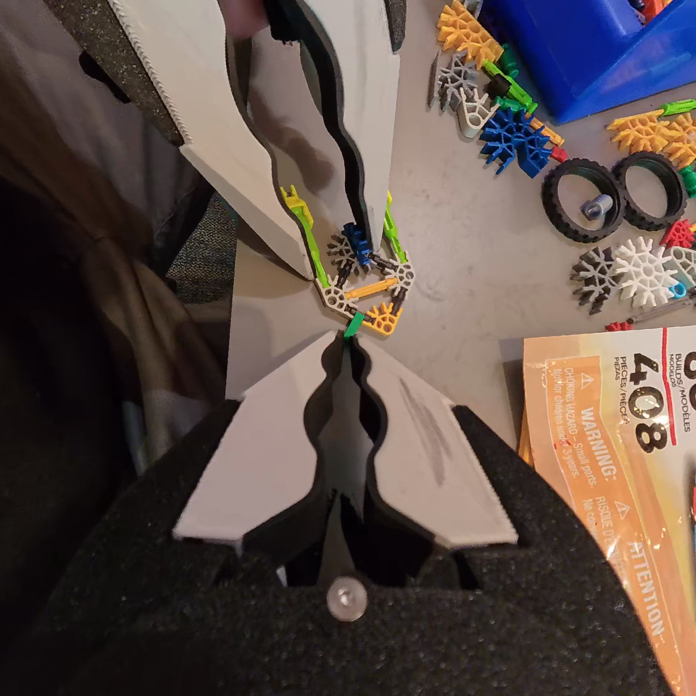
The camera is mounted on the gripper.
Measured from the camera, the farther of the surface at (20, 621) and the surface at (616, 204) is the surface at (616, 204).
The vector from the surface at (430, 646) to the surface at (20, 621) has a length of 14 cm.
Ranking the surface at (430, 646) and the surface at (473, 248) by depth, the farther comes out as the surface at (473, 248).
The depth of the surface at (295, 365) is 11 cm.
